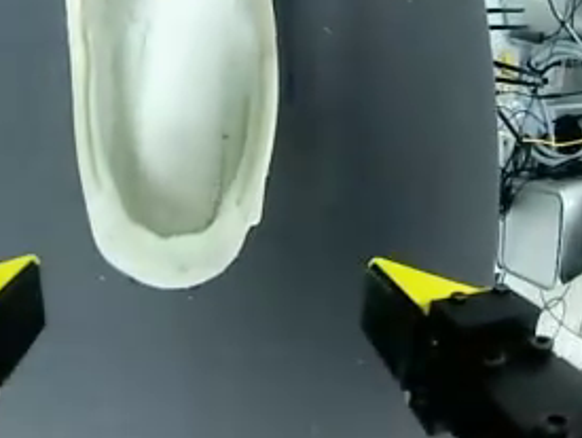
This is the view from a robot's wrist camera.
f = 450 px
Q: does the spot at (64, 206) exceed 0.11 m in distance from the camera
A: yes
